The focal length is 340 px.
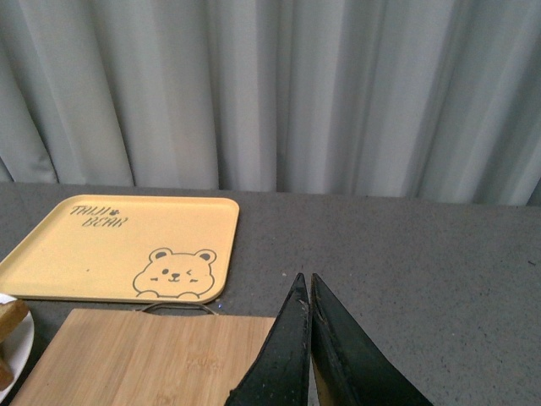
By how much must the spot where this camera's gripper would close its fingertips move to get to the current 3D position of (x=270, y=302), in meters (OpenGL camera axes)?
(-0.008, -0.095, -0.314)

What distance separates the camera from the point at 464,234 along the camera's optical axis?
1.744ft

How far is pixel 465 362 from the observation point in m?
0.350

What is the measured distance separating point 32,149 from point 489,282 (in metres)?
0.773

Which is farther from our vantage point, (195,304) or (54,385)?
(195,304)

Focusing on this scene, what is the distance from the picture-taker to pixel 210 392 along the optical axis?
0.305m

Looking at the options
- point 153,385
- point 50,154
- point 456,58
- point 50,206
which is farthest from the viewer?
point 50,154

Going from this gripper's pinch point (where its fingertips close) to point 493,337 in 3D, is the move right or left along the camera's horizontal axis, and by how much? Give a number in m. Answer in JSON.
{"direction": "right", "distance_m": 0.242}

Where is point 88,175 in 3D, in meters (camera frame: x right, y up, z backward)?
(-0.343, 0.059, -0.630)

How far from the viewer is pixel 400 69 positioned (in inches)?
20.50

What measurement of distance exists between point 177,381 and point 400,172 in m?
0.488

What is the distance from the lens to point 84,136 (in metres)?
0.572

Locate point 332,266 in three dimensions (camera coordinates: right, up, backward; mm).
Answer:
(85, -83, -467)

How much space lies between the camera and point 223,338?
35.4 centimetres

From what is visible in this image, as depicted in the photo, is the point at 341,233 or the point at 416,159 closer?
the point at 341,233

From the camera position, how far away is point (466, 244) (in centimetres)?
51.1

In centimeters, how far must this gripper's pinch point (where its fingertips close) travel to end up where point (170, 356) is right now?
29.0

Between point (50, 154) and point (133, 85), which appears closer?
point (133, 85)

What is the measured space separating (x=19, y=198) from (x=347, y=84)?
0.615 metres

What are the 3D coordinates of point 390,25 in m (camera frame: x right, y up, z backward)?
(0.180, 0.271, -0.500)

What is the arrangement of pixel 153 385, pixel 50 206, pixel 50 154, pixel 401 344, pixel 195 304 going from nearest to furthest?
1. pixel 153 385
2. pixel 401 344
3. pixel 195 304
4. pixel 50 206
5. pixel 50 154

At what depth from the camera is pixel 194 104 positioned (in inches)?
21.49

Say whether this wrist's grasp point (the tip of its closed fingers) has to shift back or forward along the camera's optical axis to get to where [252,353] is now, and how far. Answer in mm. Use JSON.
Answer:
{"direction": "forward", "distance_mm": 239}

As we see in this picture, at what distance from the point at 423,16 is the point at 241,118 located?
30.7 centimetres

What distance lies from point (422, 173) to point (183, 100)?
17.76 inches

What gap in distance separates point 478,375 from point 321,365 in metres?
0.352

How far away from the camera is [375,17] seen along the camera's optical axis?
0.499 meters
